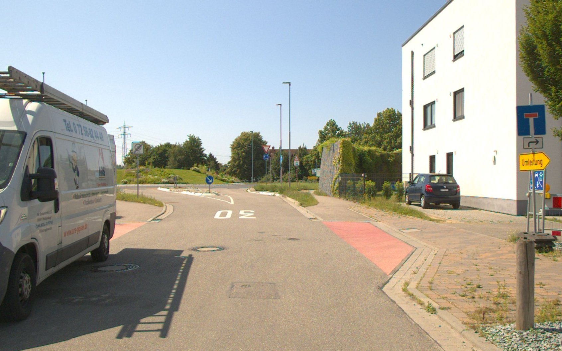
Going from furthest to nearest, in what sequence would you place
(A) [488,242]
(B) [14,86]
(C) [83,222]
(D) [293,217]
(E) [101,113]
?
(D) [293,217], (A) [488,242], (E) [101,113], (C) [83,222], (B) [14,86]

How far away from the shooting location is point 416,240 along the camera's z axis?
13003 millimetres

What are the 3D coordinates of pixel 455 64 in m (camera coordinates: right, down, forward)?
(8.62, -5.21, 26.23)

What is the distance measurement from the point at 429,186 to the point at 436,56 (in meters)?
9.23

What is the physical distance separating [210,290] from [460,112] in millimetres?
21738

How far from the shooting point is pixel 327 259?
385 inches

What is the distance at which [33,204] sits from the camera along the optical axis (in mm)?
5930

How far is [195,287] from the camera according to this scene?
7266 mm

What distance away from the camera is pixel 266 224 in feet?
53.3

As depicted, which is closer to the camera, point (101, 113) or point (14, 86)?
point (14, 86)

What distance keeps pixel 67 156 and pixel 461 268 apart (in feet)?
20.5

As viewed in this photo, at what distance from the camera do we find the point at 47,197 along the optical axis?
599 cm

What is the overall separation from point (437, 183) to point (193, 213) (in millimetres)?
10458

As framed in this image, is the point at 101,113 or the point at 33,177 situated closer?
the point at 33,177

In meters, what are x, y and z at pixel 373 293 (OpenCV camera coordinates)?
(1.23, 1.49, 7.12)

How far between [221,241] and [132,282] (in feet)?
15.2

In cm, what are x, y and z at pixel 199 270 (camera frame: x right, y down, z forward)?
(-128, 142, 845)

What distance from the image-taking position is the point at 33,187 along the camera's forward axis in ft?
19.7

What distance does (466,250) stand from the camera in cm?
1084

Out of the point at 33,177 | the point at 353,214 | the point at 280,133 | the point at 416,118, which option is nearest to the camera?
the point at 33,177

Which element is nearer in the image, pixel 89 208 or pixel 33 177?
pixel 33 177

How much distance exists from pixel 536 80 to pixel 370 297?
7858 mm

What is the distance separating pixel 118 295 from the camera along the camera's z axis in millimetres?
6822
